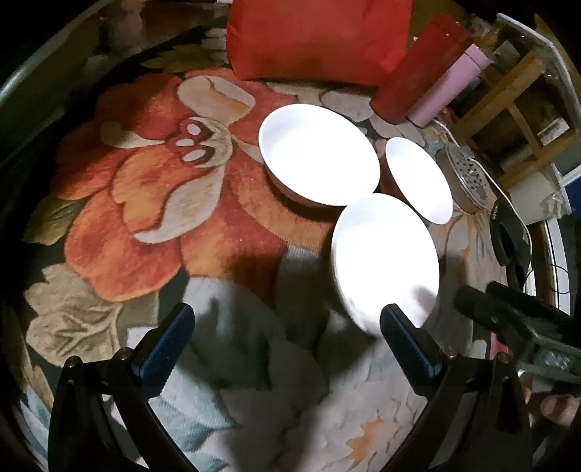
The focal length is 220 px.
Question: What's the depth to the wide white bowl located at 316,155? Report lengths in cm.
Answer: 20.4 centimeters.

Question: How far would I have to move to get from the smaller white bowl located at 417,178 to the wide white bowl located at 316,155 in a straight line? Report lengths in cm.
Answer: 13.8 centimeters.

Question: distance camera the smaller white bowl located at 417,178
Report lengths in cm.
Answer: 23.9 centimeters.

